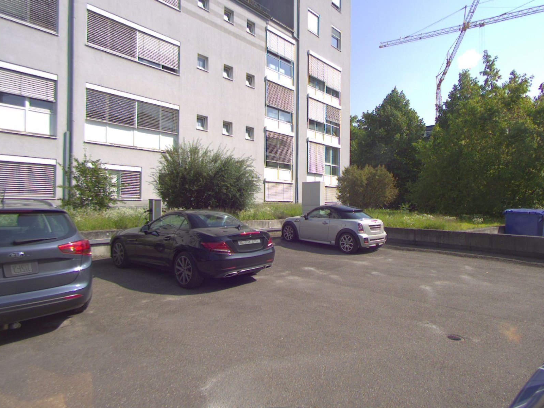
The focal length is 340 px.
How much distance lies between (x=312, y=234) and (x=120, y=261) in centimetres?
589

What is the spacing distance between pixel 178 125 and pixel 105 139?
3.52 metres

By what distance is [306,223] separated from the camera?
11227 mm

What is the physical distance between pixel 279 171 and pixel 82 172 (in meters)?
12.6

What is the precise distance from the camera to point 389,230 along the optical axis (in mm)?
11710

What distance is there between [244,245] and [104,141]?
10.9 meters

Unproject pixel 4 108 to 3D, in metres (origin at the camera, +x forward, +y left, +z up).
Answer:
(11.86, 9.27, 3.18)

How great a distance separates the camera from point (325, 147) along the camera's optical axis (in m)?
25.6

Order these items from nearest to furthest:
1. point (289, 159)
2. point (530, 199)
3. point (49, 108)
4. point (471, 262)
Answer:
1. point (471, 262)
2. point (49, 108)
3. point (530, 199)
4. point (289, 159)

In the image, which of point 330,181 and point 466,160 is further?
point 330,181

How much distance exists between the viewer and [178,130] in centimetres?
1662

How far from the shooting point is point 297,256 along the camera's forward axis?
915 cm

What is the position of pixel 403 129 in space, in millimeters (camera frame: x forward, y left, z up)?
(33761, -13232, 7234)

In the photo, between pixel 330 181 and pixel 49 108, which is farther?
pixel 330 181

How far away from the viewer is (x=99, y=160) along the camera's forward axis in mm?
13976

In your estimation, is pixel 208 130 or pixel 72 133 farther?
pixel 208 130

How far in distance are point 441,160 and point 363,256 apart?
11927 mm

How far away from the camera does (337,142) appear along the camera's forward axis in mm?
26715

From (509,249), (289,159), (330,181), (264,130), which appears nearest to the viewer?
(509,249)

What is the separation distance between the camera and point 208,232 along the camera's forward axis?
5676mm

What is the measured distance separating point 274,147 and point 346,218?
15014 mm

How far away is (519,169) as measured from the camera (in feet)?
52.2

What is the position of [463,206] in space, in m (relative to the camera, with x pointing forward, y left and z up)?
(17.40, -9.97, -0.12)
